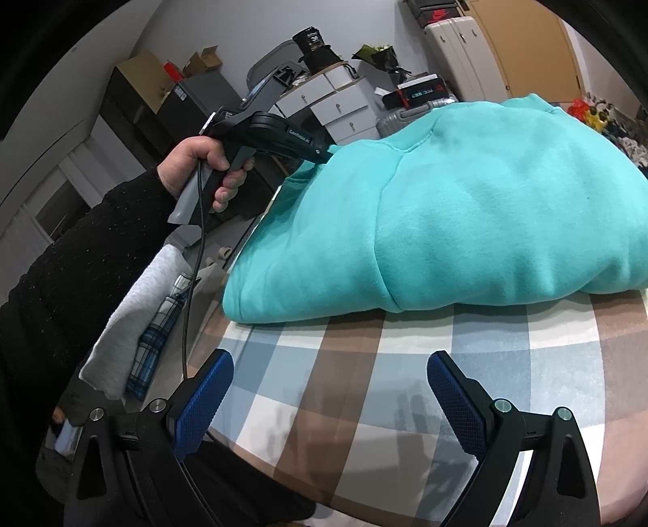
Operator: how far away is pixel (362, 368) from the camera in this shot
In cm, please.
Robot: ~18.6 centimetres
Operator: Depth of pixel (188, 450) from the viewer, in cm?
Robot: ~6.2 centimetres
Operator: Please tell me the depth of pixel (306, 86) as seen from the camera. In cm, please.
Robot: ~114.4 centimetres
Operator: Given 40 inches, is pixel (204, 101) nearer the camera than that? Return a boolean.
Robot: false
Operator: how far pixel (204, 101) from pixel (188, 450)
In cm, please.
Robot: ~208.8 centimetres
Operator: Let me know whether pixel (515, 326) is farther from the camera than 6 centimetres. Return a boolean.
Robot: true
